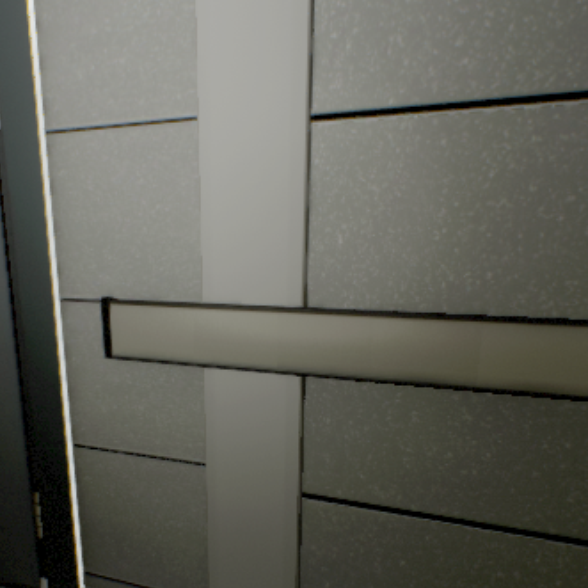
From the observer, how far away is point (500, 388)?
134 cm

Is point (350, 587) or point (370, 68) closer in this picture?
point (370, 68)

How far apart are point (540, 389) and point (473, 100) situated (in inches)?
26.0

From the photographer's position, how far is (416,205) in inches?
56.6

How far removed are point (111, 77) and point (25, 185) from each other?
1.35 feet

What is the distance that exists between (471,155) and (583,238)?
31 cm

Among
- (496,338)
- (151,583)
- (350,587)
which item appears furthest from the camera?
(151,583)

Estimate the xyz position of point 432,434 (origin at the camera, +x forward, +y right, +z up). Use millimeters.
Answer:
(1453, 354, -371)

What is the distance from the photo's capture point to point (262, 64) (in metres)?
1.50

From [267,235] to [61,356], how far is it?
0.80m

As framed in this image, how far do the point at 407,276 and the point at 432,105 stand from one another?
380 millimetres

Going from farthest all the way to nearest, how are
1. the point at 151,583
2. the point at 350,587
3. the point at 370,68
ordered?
the point at 151,583
the point at 350,587
the point at 370,68

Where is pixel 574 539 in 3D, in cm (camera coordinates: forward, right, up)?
(136, 69, -61)

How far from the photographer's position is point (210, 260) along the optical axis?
158 cm

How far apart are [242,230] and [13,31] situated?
890mm

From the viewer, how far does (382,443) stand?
4.90 feet

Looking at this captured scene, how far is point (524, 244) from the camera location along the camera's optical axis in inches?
53.8

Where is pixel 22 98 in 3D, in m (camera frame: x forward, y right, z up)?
(1.73, -0.80, 0.55)

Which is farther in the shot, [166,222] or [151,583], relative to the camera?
[151,583]

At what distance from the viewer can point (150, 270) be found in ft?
5.49

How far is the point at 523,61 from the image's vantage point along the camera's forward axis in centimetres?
135

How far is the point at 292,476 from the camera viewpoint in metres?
1.55

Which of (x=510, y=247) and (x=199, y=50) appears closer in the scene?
(x=510, y=247)
